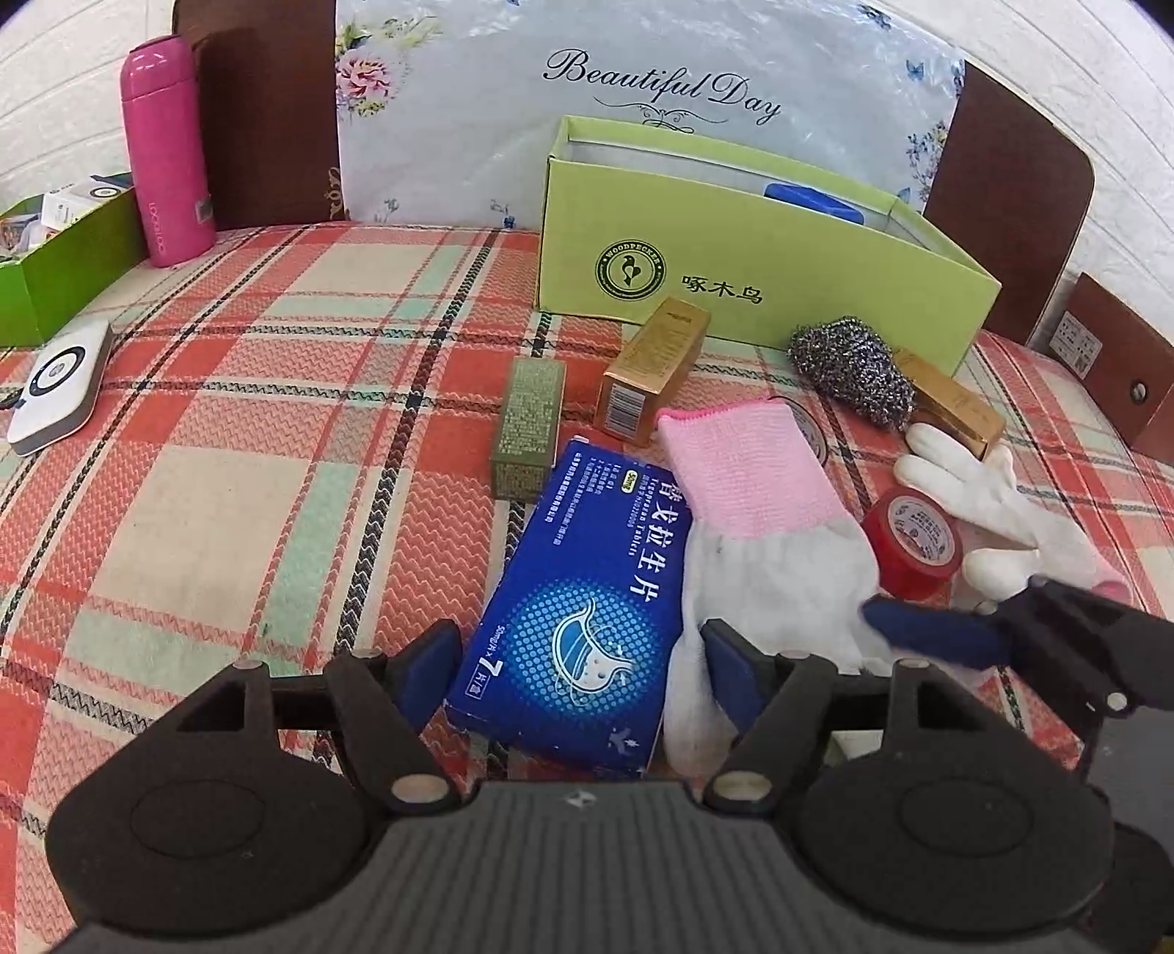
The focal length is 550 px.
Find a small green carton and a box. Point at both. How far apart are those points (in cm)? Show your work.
Small green carton: at (532, 405), depth ≈ 20.5 cm
Box: at (564, 667), depth ≈ 13.3 cm
Difference in the image plane ≈ 7.9 cm
Depth difference = 20.5 - 13.3 = 7.2 cm
Total distance = sqrt(difference in the image plane^2 + depth difference^2) = sqrt(7.9^2 + 7.2^2) = 10.7 cm
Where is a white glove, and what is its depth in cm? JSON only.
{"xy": [980, 494], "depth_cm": 21.8}
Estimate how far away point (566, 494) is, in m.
0.171
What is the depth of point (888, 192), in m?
0.347
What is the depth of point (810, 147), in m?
0.330
